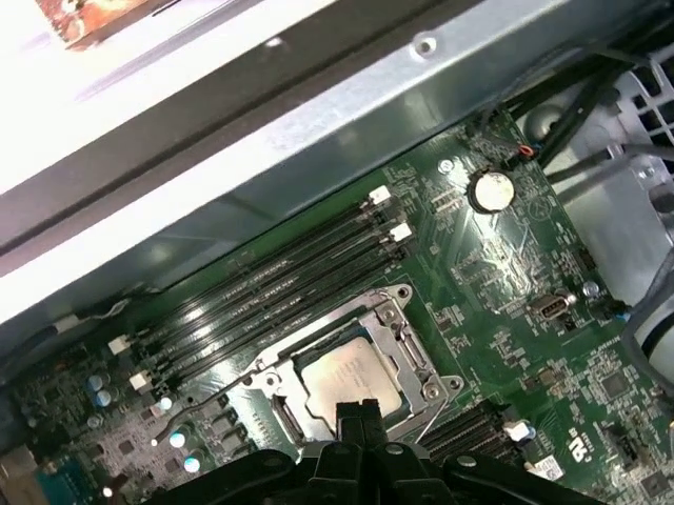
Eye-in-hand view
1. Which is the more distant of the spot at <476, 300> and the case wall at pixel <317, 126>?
The spot at <476, 300>
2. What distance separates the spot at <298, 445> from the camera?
21.3 cm
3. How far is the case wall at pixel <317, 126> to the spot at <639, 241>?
24.0 cm
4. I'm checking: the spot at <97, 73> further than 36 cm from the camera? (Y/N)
N
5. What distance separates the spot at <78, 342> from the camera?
22.0 cm
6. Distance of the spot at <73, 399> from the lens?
22.0 cm
